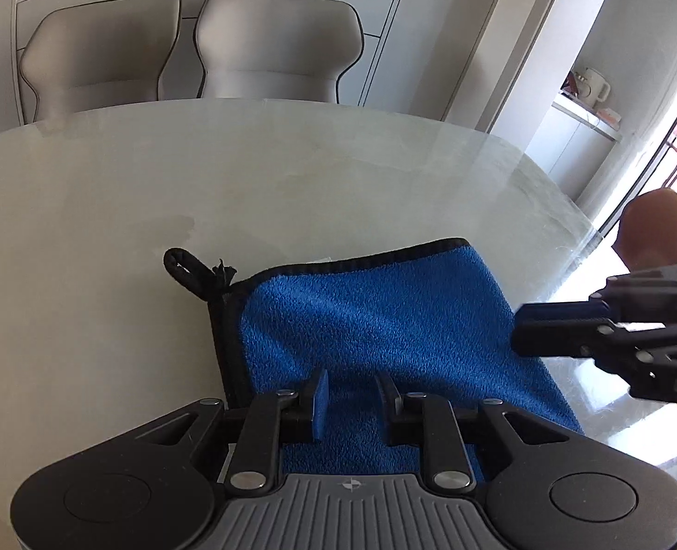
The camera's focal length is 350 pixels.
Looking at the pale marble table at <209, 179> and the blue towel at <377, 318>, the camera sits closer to the blue towel.
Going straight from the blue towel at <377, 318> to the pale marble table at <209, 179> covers 17.8 centimetres.
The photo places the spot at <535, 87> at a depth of 98.3 centimetres.
